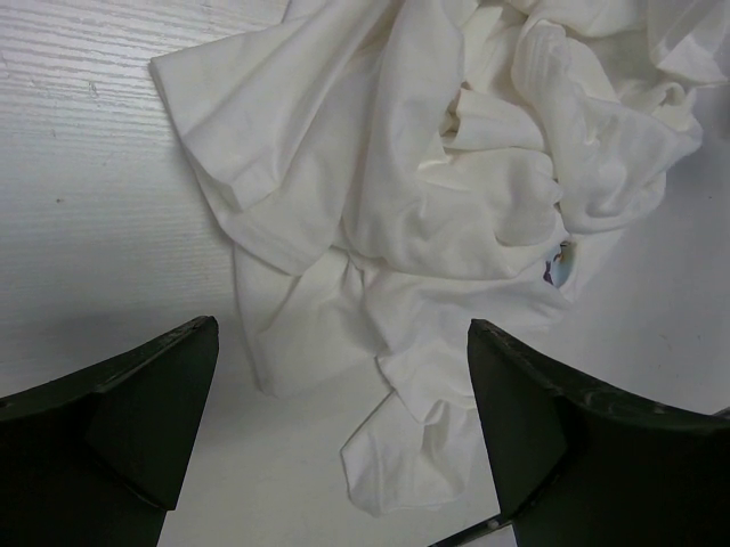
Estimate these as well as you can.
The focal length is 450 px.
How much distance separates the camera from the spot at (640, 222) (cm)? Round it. 43 centimetres
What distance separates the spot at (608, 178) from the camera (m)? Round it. 0.26 metres
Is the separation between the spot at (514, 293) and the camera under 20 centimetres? Nope
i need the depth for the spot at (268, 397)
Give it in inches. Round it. 11 inches
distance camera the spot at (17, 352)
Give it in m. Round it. 0.21 metres
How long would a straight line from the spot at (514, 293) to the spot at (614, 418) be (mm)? 265 millimetres
